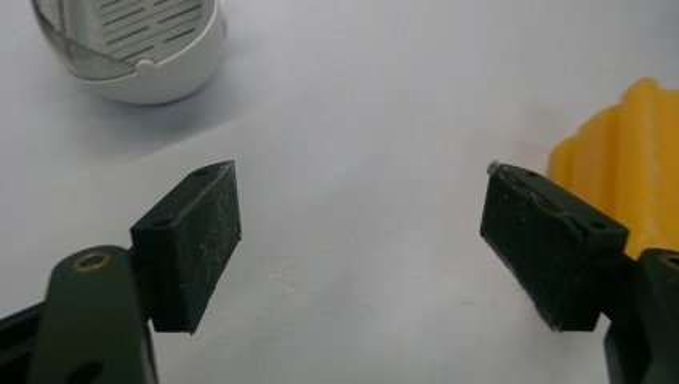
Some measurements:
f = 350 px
Q: How far away from the viewer does point (173, 264) sit in inches? Number only.
A: 2.8
Q: How far away from the viewer does the dish @ (132, 44) sit in inches? Number only.
A: 7.6
Q: How far away from the viewer does the block @ (631, 160) sit in inches? Number only.
A: 6.0
Q: How far away from the viewer does point (36, 197) sit in inches? Number only.
A: 6.9
Q: How far away from the viewer does point (295, 356) sit in inches? Number only.
A: 6.1
Q: How far away from the viewer does point (674, 272) sit in inches? Number only.
A: 2.6
Q: I want to know how far point (208, 184) is from the camera. [inches] Number only.
A: 3.5
Q: point (574, 146) vs point (439, 335), which is further away
A: point (574, 146)
